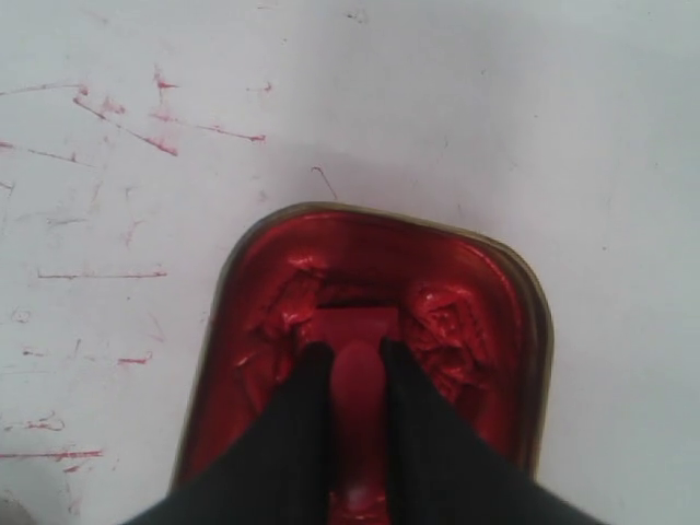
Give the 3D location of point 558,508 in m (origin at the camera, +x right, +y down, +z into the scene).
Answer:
(0.024, 0.031, 0.062)

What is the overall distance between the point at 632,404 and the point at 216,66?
19.3cm

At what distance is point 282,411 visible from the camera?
0.284 feet

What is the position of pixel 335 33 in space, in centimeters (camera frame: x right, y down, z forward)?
(-0.5, -7.8, 20.8)

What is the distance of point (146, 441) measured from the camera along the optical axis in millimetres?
173

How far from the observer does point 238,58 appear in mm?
202

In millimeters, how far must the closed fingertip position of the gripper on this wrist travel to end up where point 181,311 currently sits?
85

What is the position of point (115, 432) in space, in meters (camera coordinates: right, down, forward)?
(-0.074, 0.062, 0.173)

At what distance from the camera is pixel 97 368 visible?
0.176 meters

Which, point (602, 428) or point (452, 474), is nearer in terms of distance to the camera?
point (452, 474)

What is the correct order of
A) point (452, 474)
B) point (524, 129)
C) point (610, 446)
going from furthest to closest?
1. point (524, 129)
2. point (610, 446)
3. point (452, 474)

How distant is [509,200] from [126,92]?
0.145 metres

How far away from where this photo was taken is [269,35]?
205 mm

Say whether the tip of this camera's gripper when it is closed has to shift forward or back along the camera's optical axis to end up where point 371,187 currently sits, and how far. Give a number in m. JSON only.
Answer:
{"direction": "forward", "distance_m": 0.078}

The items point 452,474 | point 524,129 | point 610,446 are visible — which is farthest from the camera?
point 524,129

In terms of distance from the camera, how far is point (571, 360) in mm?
193

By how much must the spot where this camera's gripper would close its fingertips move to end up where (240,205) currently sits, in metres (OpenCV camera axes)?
(-0.040, -0.043, 0.071)

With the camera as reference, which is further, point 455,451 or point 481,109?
point 481,109

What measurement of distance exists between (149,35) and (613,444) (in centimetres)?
22.1

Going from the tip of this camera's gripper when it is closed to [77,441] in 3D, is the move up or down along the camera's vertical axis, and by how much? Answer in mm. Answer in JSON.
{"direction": "down", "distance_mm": 32}

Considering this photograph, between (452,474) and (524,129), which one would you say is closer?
(452,474)

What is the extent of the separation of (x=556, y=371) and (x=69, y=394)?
0.163m

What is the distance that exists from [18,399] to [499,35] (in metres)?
0.215

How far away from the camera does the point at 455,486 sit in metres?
0.067

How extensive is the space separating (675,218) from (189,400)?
0.618 ft

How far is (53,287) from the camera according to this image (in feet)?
0.588

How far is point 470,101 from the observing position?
208 millimetres
